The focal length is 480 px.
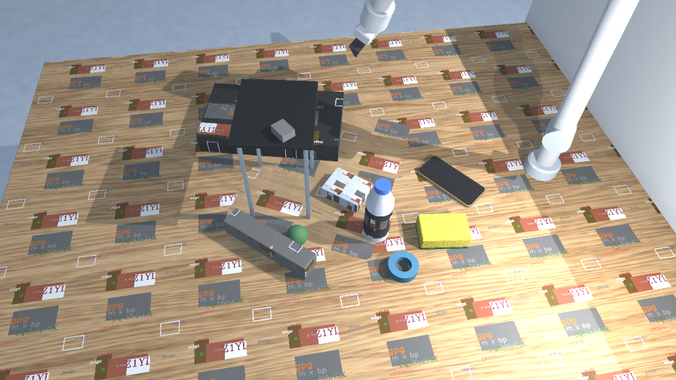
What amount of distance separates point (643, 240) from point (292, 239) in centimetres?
72.8

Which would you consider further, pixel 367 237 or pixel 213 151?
pixel 213 151

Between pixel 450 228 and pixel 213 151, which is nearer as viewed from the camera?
pixel 450 228

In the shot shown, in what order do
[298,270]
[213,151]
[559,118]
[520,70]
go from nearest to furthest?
1. [298,270]
2. [559,118]
3. [213,151]
4. [520,70]

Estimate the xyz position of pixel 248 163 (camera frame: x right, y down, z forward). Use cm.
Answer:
(-20.5, -6.1, 110.2)

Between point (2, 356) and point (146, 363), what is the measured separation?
9.75 inches

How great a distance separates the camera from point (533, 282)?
93.6cm

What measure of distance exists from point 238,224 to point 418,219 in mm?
362

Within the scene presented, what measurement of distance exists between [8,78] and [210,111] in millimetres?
1910

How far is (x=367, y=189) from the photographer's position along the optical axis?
102.7 centimetres

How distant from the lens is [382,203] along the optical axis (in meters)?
0.88

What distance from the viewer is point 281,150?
1094 millimetres

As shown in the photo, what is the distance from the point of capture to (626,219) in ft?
3.39

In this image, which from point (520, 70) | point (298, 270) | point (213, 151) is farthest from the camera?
point (520, 70)

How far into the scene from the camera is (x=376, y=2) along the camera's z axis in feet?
3.12

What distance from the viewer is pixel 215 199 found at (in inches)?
40.83

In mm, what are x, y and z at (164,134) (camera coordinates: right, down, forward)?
(-416, -133, 1149)

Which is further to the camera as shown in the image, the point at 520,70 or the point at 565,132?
the point at 520,70

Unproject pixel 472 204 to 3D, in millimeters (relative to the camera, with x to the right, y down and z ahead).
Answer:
(291, 32, 1040)

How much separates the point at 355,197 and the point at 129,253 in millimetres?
467

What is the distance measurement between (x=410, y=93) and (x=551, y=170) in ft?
1.31

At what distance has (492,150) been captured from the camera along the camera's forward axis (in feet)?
3.76

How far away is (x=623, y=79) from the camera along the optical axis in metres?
1.11
